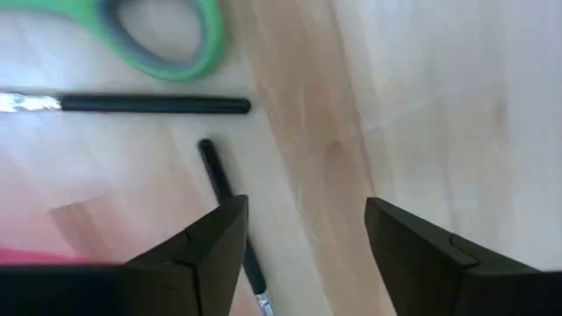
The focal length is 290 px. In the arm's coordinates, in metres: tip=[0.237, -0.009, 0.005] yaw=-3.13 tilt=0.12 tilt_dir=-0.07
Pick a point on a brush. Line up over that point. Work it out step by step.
Brush: at (216, 173)
Where the gripper would land: (310, 177)
Offset right in the picture ≈ -0.044 m
Offset up in the picture ≈ 0.003 m
Picture right, in the arm's axes = (cos(yaw), sin(yaw)) = (cos(-3.13), sin(-3.13)) = (-1.000, -0.012)
Picture up, in the arm's axes = (-sin(yaw), cos(yaw)) = (0.012, -1.000)
Move = offset right × picture right + offset up × picture up = -0.044 × (-1.000, -0.012) + 0.003 × (0.012, -1.000) = (0.044, -0.002) m
Target = tip + move = (0.237, -0.009) + (0.044, -0.002) = (0.281, -0.011) m
Length of the move = √(0.044² + (-0.002)²) = 0.044 m
Lined up already (within 0.02 m)? 0.044 ≥ 0.02, so no
